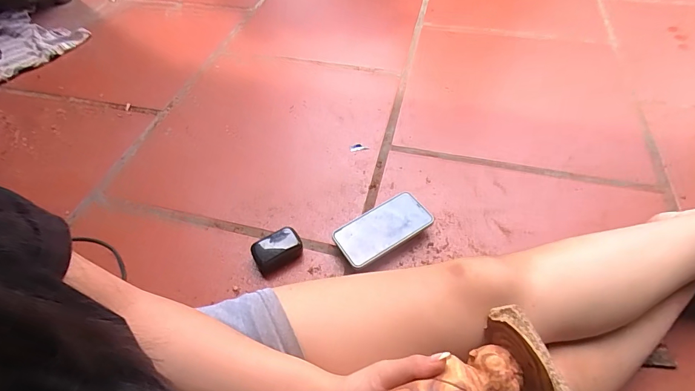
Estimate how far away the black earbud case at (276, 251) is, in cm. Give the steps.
Edges: (254, 262), (300, 238)
Real size across the line of sight ≈ 8.2 cm
Apparent size = sqrt((300 - 254)^2 + (262 - 238)^2) = 52 px
Focal length ≈ 360 px
Distance = focal length * real size / apparent size = 360 * 8.2 / 52 = 56.8 cm
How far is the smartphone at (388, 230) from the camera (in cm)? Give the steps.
Edges: (342, 254), (421, 204)
Real size across the line of sight ≈ 15.1 cm
Apparent size = sqrt((421 - 342)^2 + (254 - 204)^2) = 93 px
Distance = focal length * real size / apparent size = 360 * 15.1 / 93 = 58.5 cm
